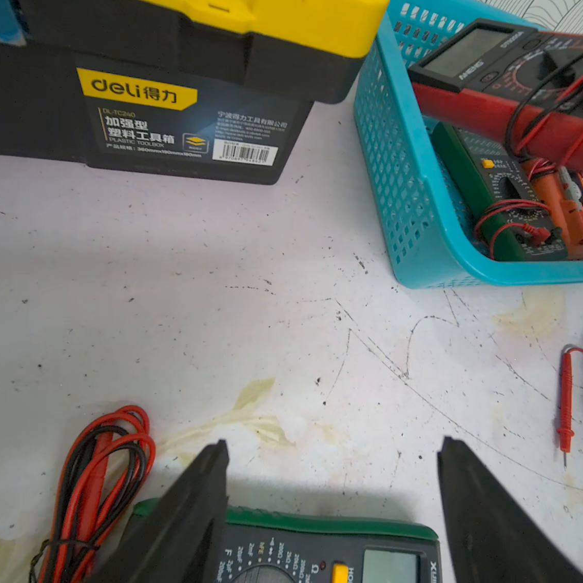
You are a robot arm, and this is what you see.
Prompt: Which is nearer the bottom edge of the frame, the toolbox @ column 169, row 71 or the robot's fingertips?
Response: the robot's fingertips

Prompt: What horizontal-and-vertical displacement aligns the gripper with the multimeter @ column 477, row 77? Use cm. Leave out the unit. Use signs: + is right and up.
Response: [9.8, 9.0]

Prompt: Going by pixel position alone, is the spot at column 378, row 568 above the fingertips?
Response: no

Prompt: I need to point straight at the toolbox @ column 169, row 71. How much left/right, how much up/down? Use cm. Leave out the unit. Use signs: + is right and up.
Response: [-8.3, 9.2]

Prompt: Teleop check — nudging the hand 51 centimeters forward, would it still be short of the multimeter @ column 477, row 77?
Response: no

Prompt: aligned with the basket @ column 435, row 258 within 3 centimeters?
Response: no

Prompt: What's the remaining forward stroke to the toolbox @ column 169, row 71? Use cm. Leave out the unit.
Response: 13.3

